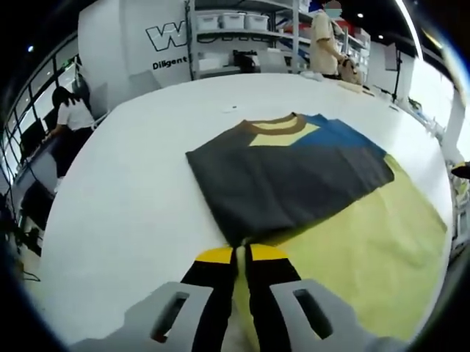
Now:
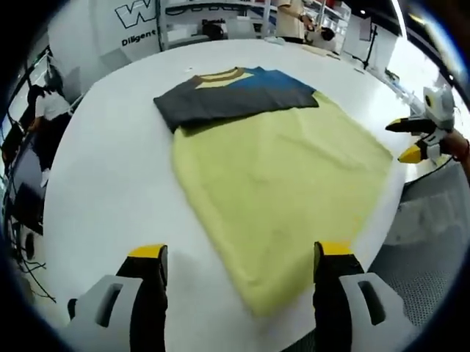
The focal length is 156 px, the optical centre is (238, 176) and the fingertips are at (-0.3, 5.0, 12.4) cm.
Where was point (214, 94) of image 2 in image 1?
[283, 165]
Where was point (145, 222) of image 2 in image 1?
out of view
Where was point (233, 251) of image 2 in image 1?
out of view
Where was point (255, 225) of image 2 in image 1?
out of view
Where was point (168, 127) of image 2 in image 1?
[215, 221]
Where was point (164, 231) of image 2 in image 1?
out of view
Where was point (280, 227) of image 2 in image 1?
out of view
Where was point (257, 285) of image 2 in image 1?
out of view
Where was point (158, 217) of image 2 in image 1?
out of view
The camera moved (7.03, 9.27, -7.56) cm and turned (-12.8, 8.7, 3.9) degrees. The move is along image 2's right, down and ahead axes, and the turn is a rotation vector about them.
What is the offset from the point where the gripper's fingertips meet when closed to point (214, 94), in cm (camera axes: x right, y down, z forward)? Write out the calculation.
Match in image 1: (283, 165)
Lens distortion: too large to triangulate
Depth by eye: about 26.2 cm
Right of the camera: about -4.5 cm
Down from the camera: about -15.3 cm
From the fingertips = (right, down, depth) - fingertips = (-4.5, -15.3, 26.2) - (-0.3, 5.0, 12.4) = (-4.2, -20.3, 13.8) cm
Would the fingertips close on that exact spot? no
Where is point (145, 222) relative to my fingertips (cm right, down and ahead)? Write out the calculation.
Match in image 1: out of view, so can't triangulate
Depth by eye: about 14.1 cm
Right of the camera: about -10.0 cm
Down from the camera: about 5.0 cm
From the fingertips = (right, down, depth) - fingertips = (-10.0, 5.0, 14.1) - (-0.3, 5.0, 12.4) = (-9.7, 0.0, 1.7) cm
Would the fingertips close on that exact spot? no
